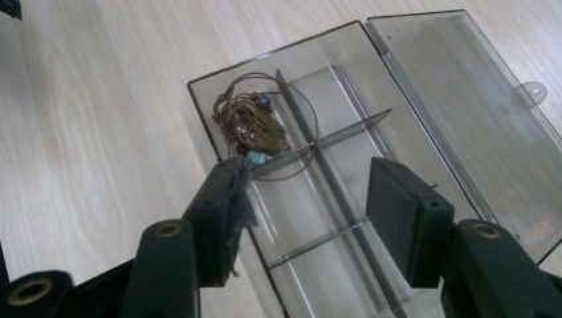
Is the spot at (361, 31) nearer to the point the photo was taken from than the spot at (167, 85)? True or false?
true
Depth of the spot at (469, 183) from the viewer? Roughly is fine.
17 cm from the camera.
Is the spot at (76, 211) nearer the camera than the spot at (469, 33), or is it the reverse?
The spot at (76, 211) is nearer.
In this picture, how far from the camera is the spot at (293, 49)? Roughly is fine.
Maybe 19 cm.
